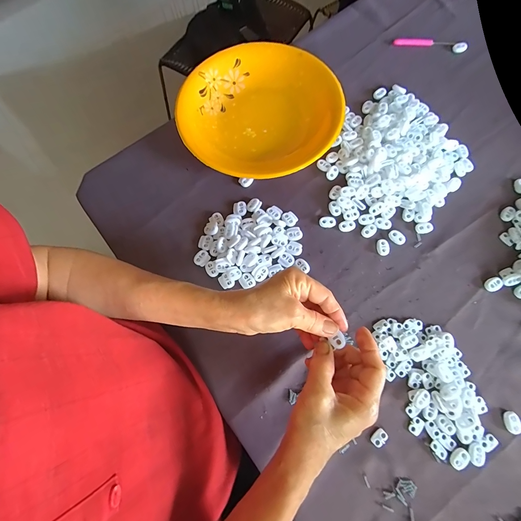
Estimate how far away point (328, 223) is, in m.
0.385
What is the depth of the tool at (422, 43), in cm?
47.7
